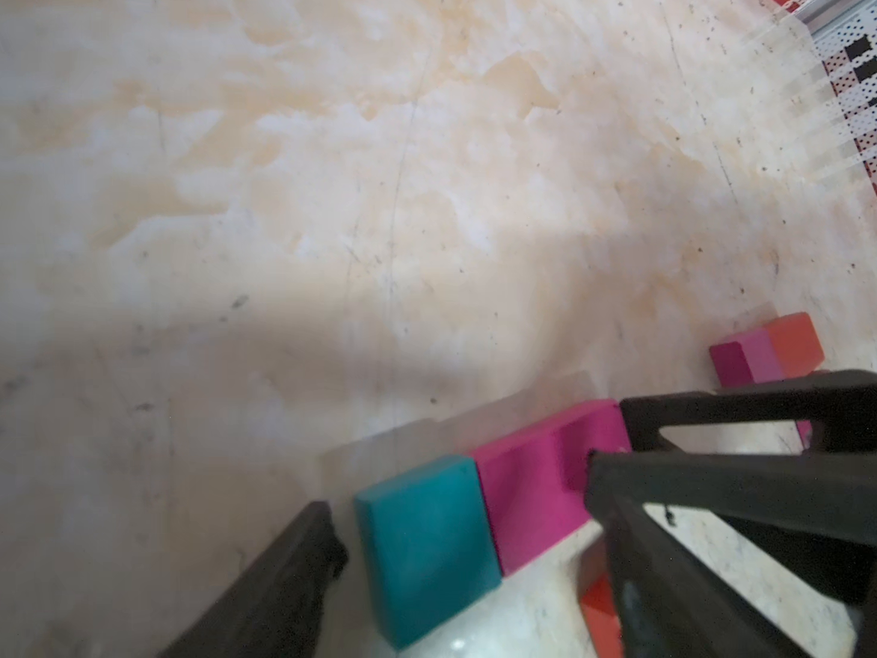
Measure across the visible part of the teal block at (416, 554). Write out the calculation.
True span ≈ 3.1 cm
Edge pixels: (367, 566), (491, 537)
Apparent span = √((491 - 367)² + (566 - 537)²) = 127 px
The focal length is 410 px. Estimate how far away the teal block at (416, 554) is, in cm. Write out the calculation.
Depth = focal length · true span / apparent span = 410 · 3.1 / 127 = 10.0 cm
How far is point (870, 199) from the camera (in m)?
0.443
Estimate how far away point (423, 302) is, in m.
0.129
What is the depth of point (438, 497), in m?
0.100
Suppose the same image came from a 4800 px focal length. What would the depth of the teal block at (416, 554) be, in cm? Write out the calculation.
Depth = focal length · true span / apparent span = 4800 · 3.1 / 127 = 117.2 cm
